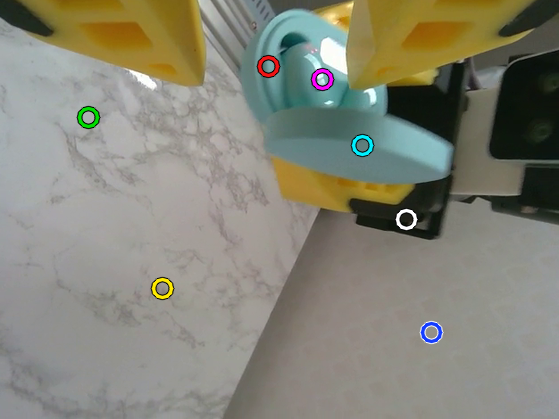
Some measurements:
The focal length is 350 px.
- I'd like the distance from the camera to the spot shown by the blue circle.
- 60.6 centimetres
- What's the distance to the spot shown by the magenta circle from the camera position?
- 10.7 centimetres
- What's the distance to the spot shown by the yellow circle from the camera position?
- 49.2 centimetres
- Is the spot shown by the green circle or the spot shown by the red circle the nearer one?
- the spot shown by the red circle
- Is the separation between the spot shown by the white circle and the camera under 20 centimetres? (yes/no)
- yes
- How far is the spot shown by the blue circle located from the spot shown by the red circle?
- 62.3 centimetres
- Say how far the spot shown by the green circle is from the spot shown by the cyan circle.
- 37.7 centimetres
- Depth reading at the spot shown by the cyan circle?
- 8.1 centimetres
